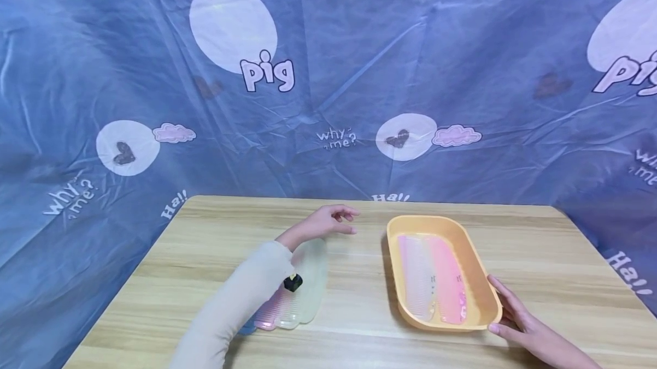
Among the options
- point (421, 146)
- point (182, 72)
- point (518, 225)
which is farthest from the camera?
point (518, 225)

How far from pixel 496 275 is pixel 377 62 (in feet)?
1.66

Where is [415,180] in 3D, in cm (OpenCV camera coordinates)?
(21.4, -1.2, 63.6)

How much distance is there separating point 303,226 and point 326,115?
0.835ft

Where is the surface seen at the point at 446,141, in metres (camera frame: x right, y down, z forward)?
(0.254, -0.104, 0.554)

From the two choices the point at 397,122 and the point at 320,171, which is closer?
the point at 397,122

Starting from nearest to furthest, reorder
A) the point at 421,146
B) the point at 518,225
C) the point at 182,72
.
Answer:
the point at 182,72 < the point at 421,146 < the point at 518,225

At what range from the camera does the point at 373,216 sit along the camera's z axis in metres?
0.65

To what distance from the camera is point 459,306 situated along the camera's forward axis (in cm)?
46.8

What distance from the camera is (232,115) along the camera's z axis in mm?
524

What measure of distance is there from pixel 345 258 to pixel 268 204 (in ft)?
0.94

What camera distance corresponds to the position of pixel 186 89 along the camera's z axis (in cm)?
47.7

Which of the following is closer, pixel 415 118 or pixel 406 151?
pixel 415 118

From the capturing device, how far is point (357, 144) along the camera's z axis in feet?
1.87

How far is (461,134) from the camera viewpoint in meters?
0.54

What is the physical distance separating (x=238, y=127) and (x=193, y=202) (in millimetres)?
316

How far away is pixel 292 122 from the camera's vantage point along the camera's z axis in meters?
0.54

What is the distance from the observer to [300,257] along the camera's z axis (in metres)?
0.55

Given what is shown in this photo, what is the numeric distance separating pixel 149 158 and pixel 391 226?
0.57m

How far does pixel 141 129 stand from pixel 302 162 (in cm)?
35.3

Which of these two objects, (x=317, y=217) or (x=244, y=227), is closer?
(x=317, y=217)

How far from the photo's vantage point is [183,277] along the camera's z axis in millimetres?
524

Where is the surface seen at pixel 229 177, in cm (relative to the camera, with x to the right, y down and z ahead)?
(-26.5, -2.2, 66.6)
